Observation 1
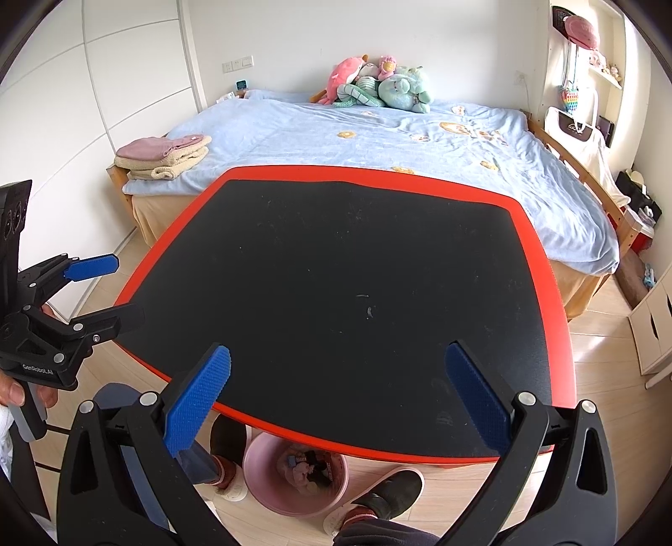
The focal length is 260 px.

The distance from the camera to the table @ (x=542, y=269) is 12.9 in.
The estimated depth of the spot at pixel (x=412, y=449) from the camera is 7.8 in.
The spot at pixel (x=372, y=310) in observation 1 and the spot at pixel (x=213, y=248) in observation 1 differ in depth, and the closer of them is the spot at pixel (x=372, y=310) in observation 1.
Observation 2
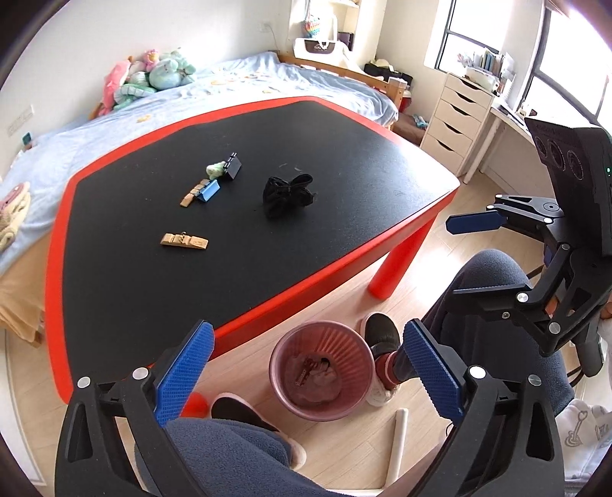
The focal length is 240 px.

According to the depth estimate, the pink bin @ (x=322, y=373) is 22.5 in from the camera.
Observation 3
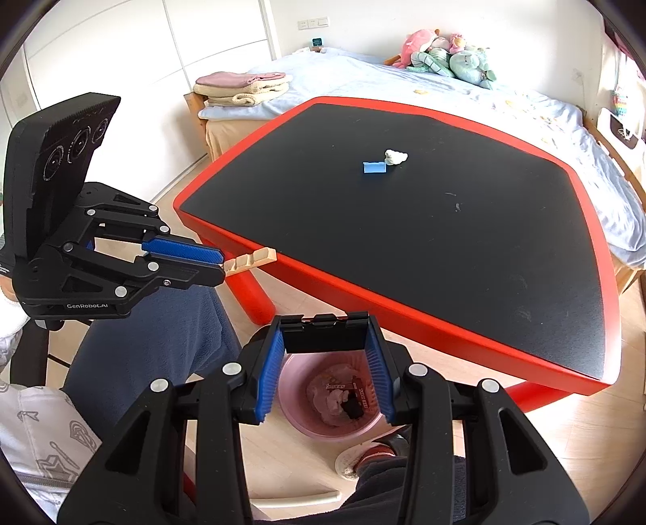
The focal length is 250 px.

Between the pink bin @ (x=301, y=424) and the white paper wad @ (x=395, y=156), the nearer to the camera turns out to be the white paper wad.
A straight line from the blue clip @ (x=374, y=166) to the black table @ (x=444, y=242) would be 5.9 in long.
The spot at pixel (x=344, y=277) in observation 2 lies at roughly 10.4 in from the camera.
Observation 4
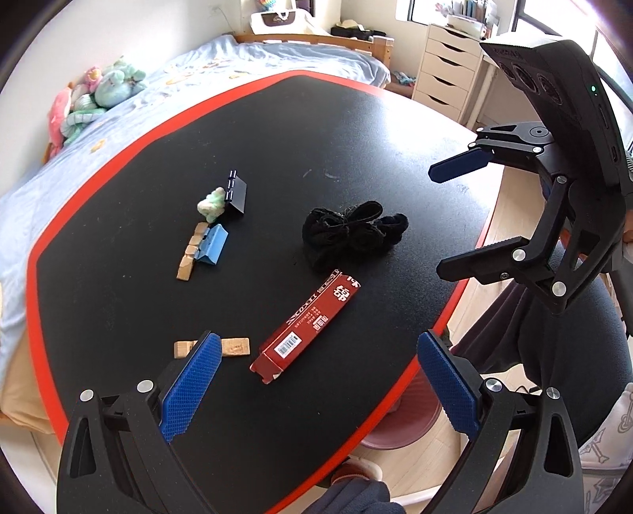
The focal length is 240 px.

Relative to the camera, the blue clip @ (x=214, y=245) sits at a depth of 7.3 in.
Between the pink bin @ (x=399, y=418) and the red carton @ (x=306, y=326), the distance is 18.2 in.
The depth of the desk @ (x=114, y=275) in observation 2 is 7.9 in.
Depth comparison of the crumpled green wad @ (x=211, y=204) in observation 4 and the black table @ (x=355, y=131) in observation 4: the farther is the black table.
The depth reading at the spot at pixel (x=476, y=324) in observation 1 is 11.1 in.
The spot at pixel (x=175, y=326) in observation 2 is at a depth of 7.2 in.
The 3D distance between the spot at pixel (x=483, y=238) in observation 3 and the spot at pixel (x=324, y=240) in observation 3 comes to 7.3 in.
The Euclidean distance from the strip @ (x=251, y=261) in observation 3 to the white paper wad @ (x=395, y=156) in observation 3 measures 10.5 in.
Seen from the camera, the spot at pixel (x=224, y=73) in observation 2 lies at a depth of 40.7 in.
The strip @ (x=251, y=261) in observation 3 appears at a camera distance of 6.4 in.
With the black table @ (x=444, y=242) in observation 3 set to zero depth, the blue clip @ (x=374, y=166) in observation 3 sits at 3.1 in.
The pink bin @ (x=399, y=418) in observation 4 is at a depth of 17.6 in.
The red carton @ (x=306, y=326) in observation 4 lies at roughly 5.9 in from the camera.
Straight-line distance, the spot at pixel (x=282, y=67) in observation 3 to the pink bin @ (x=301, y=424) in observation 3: 53.6 in.
